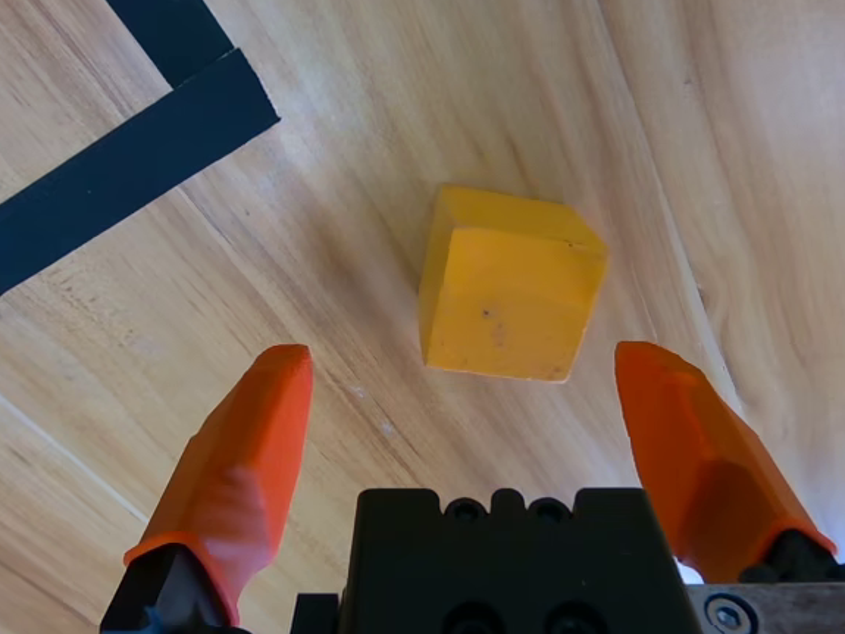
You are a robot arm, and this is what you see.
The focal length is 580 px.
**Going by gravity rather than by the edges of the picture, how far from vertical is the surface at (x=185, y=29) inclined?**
roughly 89°

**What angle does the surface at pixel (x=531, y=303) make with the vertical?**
roughly 89°

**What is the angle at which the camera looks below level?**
roughly 62°

